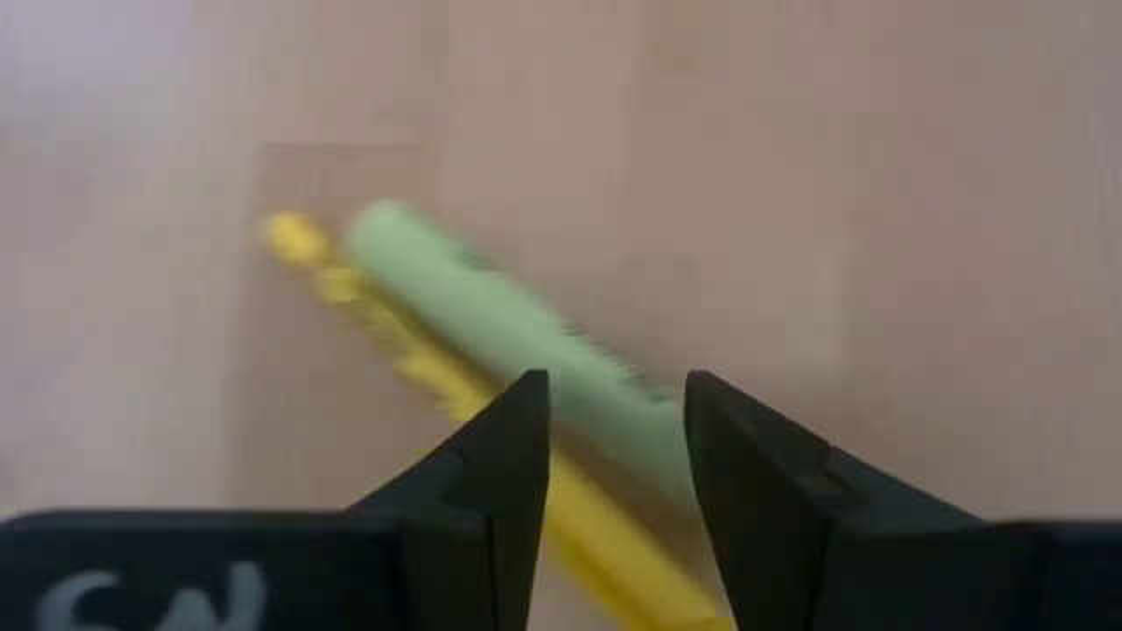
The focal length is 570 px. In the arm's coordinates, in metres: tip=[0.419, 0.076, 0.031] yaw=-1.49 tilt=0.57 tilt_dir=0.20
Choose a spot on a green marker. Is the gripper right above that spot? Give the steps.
Green marker: at (509, 342)
Where the gripper would land: (614, 415)
Gap right in the image ≈ -0.021 m
Gap up in the image ≈ 0.015 m
Image right, in the arm's axes = (cos(yaw), sin(yaw)) = (cos(-1.49), sin(-1.49)) = (0.081, -0.997)
Image up, in the arm's axes = (-sin(yaw), cos(yaw)) = (0.997, 0.081)
Move = gap right * image right + gap up * image up = -0.021 * (0.081, -0.997) + 0.015 * (0.997, 0.081) = (0.013, 0.022) m
New position = tip + move = (0.419, 0.076) + (0.013, 0.022) = (0.432, 0.098) m
Length of the move = sqrt(0.013^2 + 0.022^2) = 0.026 m
Lined up (within 0.02 m)? 0.026 >= 0.02, so no
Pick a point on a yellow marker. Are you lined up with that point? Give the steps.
Yellow marker: at (579, 535)
Where the gripper would land: (614, 415)
Gap right in the image ≈ -0.007 m
Gap up in the image ≈ -0.024 m
Image right, in the arm's axes = (cos(yaw), sin(yaw)) = (cos(-1.49), sin(-1.49)) = (0.081, -0.997)
Image up, in the arm's axes = (-sin(yaw), cos(yaw)) = (0.997, 0.081)
Move = gap right * image right + gap up * image up = -0.007 * (0.081, -0.997) + (-0.024) * (0.997, 0.081) = (-0.024, 0.005) m
New position = tip + move = (0.419, 0.076) + (-0.024, 0.005) = (0.395, 0.081) m
Length of the move = sqrt((-0.024)^2 + 0.005^2) = 0.025 m
Lined up (within 0.02 m)? 0.025 >= 0.02, so no
